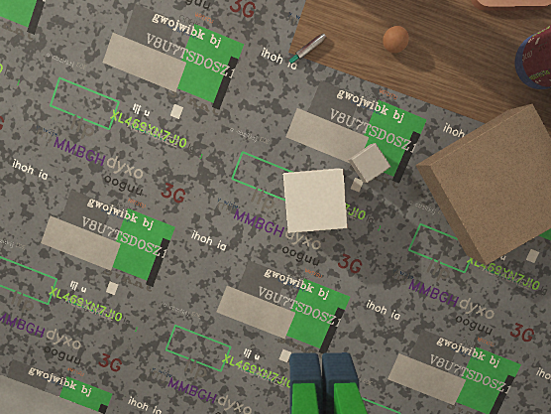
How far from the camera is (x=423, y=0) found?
1.440ft

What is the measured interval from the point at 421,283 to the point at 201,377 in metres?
0.293

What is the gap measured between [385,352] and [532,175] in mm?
261

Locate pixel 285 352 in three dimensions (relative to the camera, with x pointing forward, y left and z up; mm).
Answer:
(487, -13, -179)

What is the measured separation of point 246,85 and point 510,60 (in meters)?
0.301

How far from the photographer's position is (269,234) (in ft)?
1.552

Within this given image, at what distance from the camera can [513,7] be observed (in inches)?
16.85

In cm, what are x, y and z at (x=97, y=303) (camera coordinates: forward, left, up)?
(49.0, 21.6, -11.7)

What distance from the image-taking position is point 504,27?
17.24 inches

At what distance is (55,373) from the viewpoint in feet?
1.647

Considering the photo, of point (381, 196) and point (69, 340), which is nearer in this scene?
point (381, 196)

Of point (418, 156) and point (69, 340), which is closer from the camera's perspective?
point (418, 156)

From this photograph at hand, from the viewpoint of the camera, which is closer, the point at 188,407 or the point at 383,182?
the point at 383,182

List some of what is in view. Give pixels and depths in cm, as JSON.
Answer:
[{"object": "ball", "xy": [395, 39], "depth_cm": 41.9}, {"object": "plug", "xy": [308, 48], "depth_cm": 44.0}, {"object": "box", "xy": [501, 185], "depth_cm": 40.8}, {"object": "cube", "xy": [315, 200], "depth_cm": 40.5}]

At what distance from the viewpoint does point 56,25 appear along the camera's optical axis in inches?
18.06

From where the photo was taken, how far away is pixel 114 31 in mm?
457

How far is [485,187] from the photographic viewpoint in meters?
0.409

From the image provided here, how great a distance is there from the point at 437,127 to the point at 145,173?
1.129 ft
